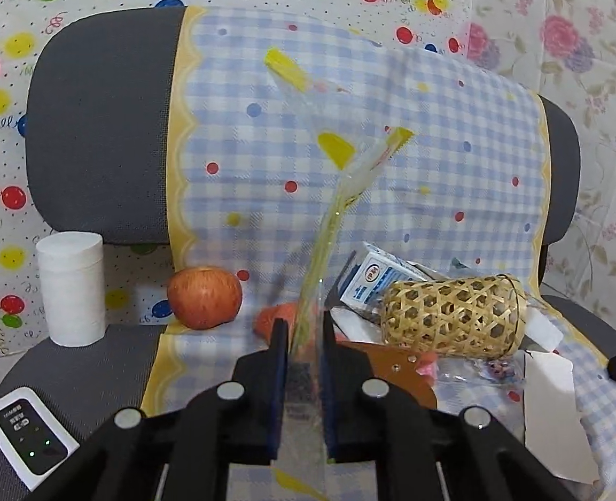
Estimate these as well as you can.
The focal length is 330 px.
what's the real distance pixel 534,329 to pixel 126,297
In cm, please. 59.6 cm
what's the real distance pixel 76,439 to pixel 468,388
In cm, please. 34.4 cm
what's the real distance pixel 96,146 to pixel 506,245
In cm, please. 58.1 cm
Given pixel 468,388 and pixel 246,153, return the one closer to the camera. Pixel 468,388
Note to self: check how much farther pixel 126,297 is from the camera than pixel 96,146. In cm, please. 22.1 cm
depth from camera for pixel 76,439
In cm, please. 17.3 cm
